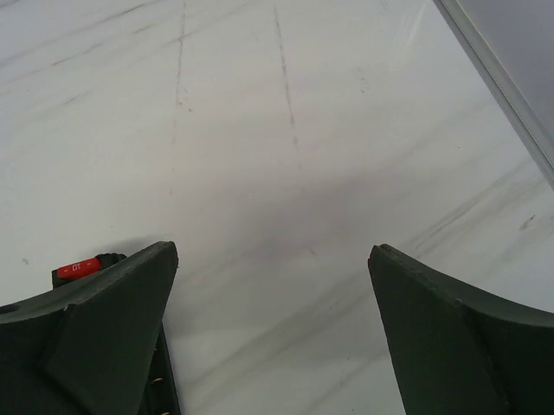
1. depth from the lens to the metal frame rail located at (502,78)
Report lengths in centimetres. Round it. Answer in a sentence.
The z-distance from the camera to the metal frame rail located at (502,78) is 30 cm.
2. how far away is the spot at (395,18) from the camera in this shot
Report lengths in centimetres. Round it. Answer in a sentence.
The camera sees the spot at (395,18) at a depth of 33 cm.
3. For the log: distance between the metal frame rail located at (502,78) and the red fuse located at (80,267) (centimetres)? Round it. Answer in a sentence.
As the crow flies, the metal frame rail located at (502,78) to the red fuse located at (80,267) is 36 cm.
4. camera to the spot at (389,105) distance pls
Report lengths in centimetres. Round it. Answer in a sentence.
The spot at (389,105) appears at a camera distance of 28 cm.
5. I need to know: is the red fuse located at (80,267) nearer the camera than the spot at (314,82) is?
yes
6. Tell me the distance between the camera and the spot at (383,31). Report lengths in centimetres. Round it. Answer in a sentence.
In camera coordinates, the spot at (383,31) has a depth of 32 cm.
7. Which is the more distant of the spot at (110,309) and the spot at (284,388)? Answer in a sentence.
In terms of distance to the camera, between the spot at (110,309) and the spot at (284,388) the larger belongs to the spot at (284,388).
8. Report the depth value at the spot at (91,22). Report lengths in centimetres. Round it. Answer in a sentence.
The distance from the camera to the spot at (91,22) comes out to 32 cm.
